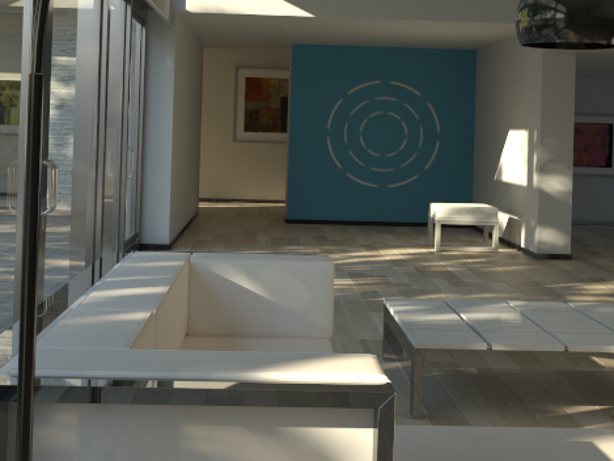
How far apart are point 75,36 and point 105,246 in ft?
8.02

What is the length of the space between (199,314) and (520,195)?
778 cm

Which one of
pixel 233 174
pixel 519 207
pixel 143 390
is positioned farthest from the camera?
pixel 233 174

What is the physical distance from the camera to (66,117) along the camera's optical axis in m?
5.72

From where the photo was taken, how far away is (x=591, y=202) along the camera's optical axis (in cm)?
1545

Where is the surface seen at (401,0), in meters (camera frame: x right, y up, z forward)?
(0.88, 2.14, 10.65)

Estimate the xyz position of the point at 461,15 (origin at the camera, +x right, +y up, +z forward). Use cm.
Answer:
(144, 201, 1069)

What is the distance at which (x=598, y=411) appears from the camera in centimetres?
491

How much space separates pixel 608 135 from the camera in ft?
50.5

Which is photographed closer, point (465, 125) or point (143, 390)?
point (143, 390)

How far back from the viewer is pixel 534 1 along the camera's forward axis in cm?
285

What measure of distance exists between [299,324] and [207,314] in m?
0.34

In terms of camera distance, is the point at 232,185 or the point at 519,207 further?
the point at 232,185

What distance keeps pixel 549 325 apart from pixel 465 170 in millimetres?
9198

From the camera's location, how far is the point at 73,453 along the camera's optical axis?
7.57 ft

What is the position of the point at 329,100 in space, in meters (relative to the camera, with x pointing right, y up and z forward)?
(0.27, 1.60, 14.13)

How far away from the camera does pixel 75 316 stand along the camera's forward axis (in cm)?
294

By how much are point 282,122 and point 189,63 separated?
17.8 ft

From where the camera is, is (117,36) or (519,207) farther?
(519,207)

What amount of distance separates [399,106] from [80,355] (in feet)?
39.3

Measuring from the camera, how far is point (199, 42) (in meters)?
14.3

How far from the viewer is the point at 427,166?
14.2 meters

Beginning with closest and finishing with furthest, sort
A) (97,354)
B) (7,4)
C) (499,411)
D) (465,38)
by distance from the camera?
1. (97,354)
2. (7,4)
3. (499,411)
4. (465,38)
